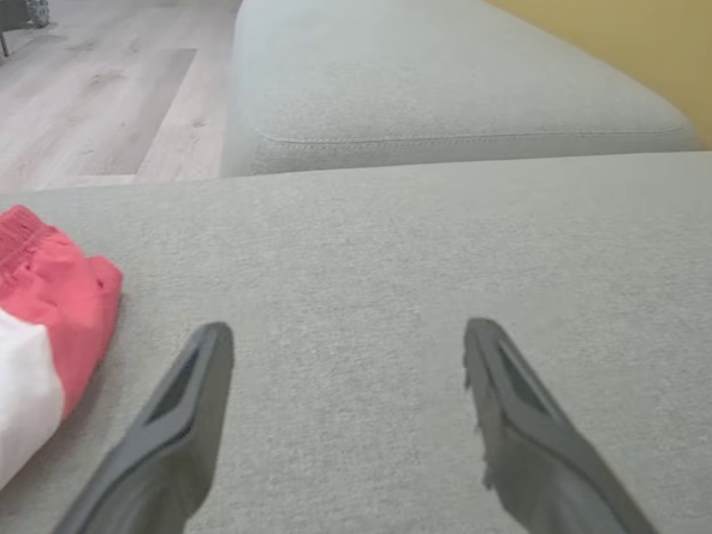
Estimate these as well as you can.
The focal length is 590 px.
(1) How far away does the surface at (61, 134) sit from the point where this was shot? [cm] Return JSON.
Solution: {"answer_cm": 157.7}
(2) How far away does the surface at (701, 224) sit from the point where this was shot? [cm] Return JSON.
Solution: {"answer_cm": 37.0}
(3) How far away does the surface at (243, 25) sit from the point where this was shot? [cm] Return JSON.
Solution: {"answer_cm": 114.7}
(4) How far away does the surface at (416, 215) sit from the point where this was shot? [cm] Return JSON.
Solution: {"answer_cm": 38.2}
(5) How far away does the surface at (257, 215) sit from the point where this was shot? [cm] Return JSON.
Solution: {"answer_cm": 38.9}
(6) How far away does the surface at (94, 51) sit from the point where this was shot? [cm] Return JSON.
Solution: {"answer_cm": 232.6}
